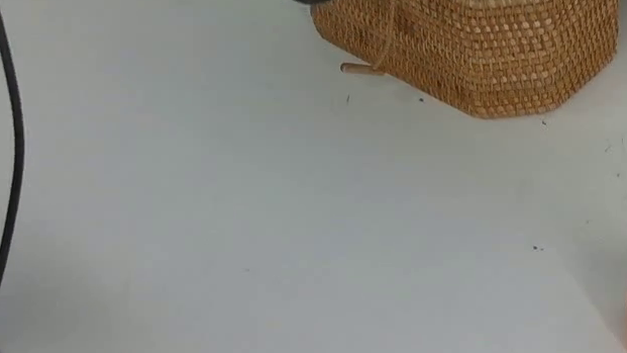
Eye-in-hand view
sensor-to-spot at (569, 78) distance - 685mm.
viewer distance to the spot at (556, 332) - 573mm.
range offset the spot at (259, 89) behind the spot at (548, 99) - 109mm.
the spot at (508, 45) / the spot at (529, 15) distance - 30mm.
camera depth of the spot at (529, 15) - 614mm.
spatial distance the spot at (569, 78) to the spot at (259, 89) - 267mm.
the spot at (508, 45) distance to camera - 635mm.
